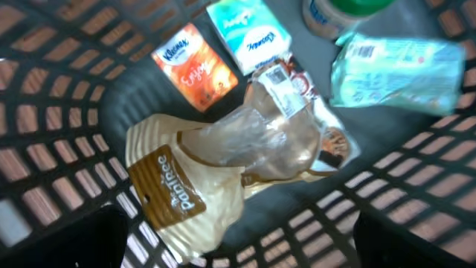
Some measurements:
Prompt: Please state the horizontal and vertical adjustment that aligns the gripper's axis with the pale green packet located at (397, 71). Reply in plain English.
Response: 16.0 cm to the right and 2.4 cm up to line up with the pale green packet located at (397, 71).

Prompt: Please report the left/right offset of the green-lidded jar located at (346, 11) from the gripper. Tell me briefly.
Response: About 8.8 cm to the right.

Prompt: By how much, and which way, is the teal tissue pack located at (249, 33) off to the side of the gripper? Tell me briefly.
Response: Roughly 1.0 cm to the right.

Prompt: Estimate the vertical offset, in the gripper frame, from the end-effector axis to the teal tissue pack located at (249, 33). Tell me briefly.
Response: It's 5.7 cm up.

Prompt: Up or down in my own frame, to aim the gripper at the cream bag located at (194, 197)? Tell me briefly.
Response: It's down.

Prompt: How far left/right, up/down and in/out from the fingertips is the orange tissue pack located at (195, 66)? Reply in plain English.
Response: Roughly 4.3 cm to the left, 2.8 cm up and 17.3 cm forward.

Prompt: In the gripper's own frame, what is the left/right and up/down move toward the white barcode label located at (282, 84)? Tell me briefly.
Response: Roughly 4.2 cm to the right and 1.4 cm up.

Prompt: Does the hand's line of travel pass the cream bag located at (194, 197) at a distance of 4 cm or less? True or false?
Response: false

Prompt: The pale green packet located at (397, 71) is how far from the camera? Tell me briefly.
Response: 24.1 cm, roughly.

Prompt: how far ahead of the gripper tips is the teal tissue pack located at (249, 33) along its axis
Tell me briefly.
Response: 17.9 cm ahead.

